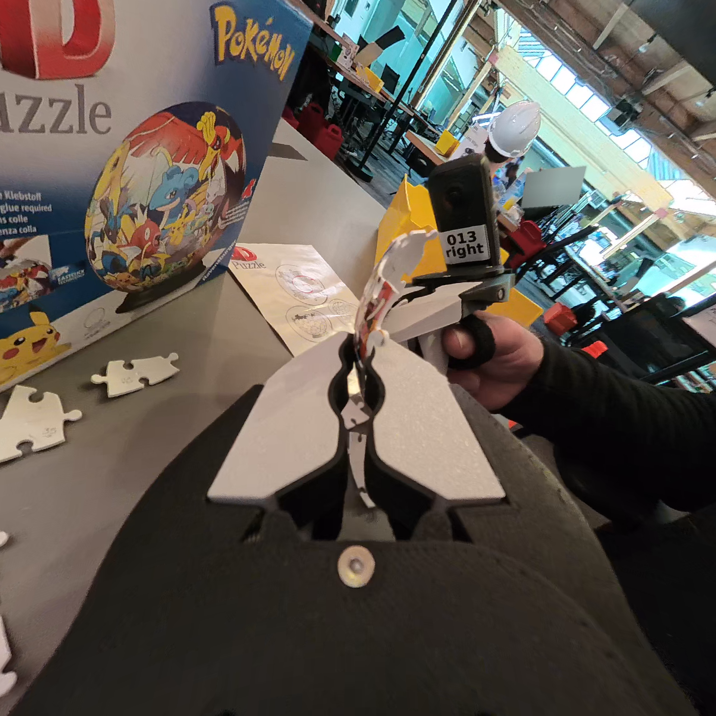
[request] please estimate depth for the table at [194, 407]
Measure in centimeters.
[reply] 19.8 cm from the camera.
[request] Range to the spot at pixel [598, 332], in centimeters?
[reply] Around 228.0 cm.
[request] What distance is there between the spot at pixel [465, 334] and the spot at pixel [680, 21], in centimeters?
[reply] 433.3 cm or so.
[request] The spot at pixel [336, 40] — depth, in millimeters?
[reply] About 2323 mm from the camera.
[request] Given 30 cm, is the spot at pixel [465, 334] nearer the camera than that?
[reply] yep
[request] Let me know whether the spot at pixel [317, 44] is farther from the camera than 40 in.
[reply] yep
